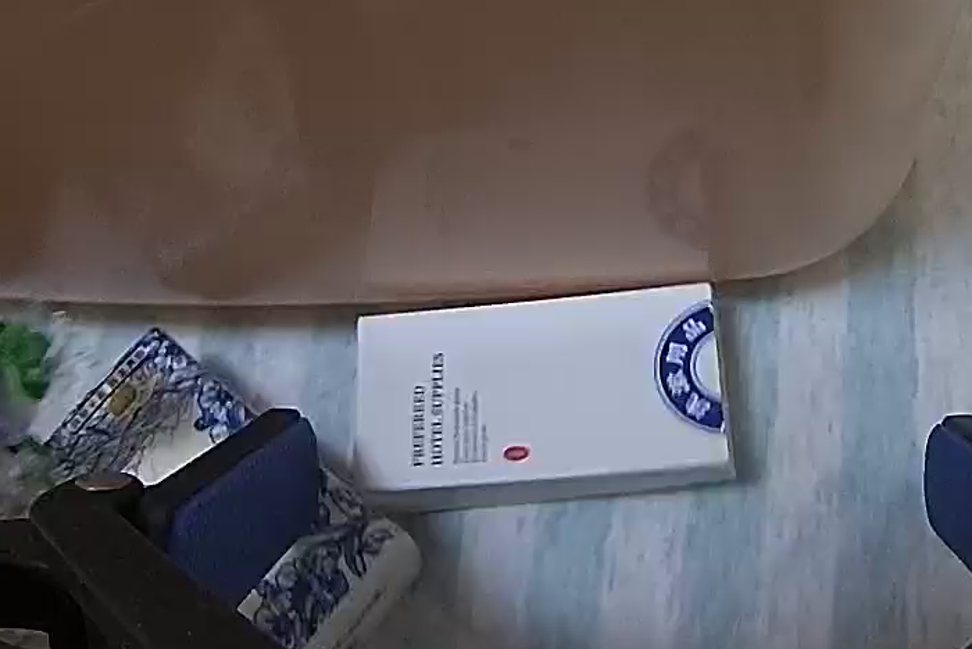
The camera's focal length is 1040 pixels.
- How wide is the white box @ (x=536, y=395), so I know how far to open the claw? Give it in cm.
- 3.1 cm
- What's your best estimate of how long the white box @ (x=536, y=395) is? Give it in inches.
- 2.3 in
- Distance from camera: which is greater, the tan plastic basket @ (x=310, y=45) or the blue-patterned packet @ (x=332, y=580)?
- the blue-patterned packet
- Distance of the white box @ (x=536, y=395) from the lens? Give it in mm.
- 156 mm
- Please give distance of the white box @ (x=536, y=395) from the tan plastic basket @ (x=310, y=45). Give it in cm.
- 6.9 cm
